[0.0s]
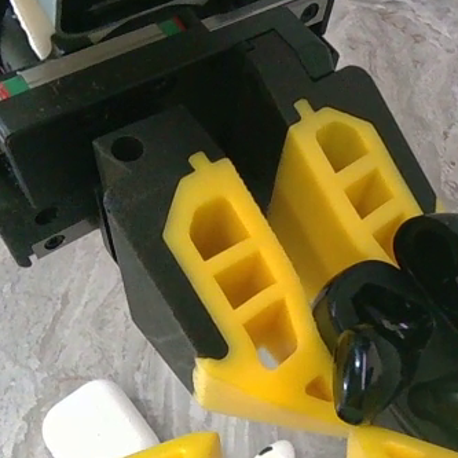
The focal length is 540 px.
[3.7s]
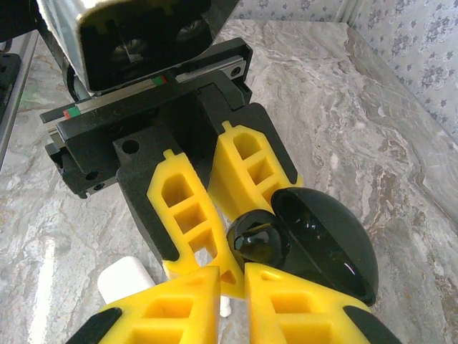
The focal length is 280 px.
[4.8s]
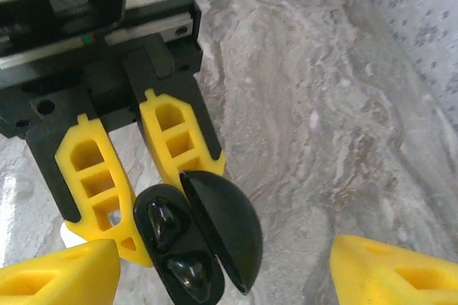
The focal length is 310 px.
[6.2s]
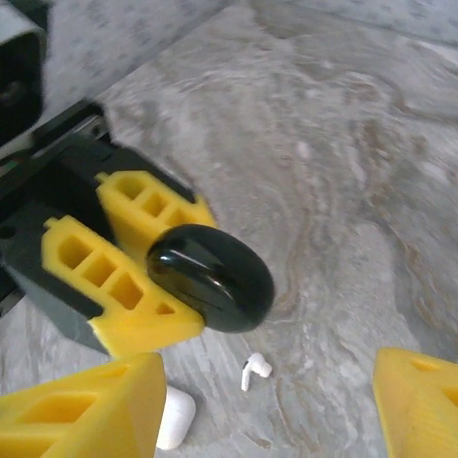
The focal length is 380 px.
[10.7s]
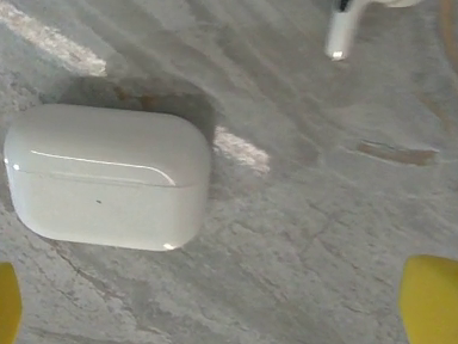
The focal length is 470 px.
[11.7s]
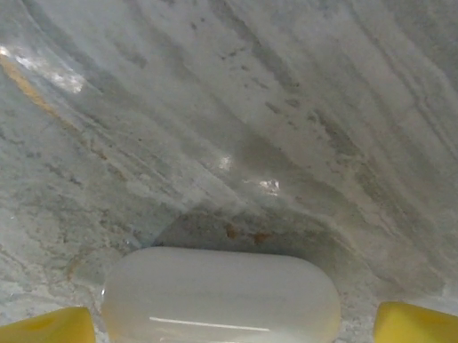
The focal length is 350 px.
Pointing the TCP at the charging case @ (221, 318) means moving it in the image up.
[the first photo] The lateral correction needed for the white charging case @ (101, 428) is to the left.
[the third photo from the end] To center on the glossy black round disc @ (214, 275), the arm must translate left.
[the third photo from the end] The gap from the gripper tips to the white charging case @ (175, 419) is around 10 inches.
